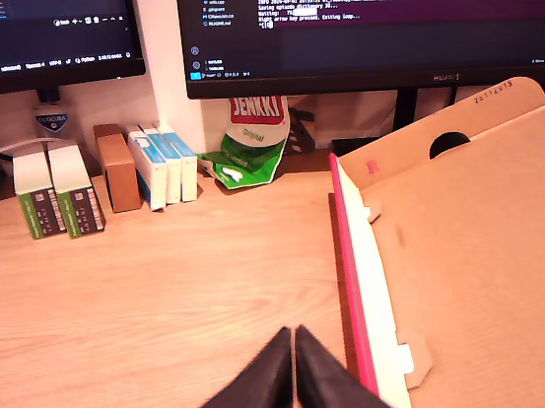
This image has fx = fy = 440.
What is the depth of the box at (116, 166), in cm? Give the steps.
Physical size ≈ 3.1 cm
Edge pixels: (103, 170), (133, 162)
Size in the image = √((133 − 103)² + (170 − 162)²) = 31 px
Depth = focal length × physical size ÷ size in the image = 440 × 3.1 ÷ 31 = 44.0 cm
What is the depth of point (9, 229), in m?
0.452
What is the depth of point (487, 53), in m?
0.470
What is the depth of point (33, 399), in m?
0.269
